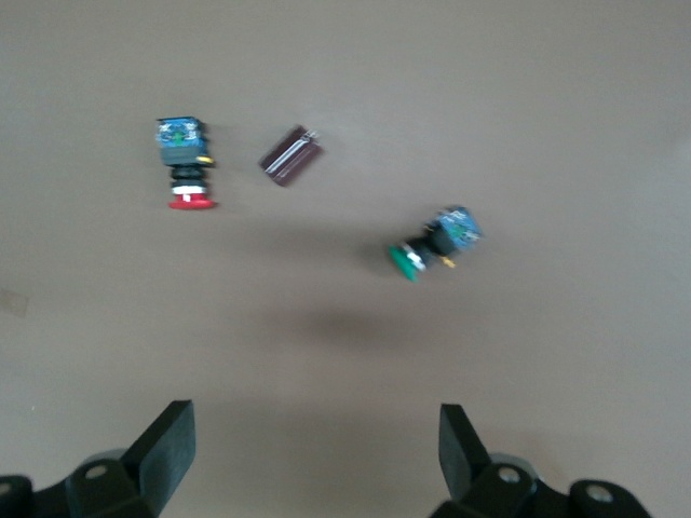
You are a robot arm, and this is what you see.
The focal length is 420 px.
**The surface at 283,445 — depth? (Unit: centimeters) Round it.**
Somewhere near 44 cm.

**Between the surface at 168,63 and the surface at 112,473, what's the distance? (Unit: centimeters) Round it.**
roughly 37 cm

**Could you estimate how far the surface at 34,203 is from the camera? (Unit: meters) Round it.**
Its depth is about 0.40 m.

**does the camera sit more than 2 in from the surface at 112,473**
Yep.

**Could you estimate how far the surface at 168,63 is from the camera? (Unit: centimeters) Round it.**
It's roughly 37 cm from the lens.

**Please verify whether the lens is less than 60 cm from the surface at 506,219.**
Yep.

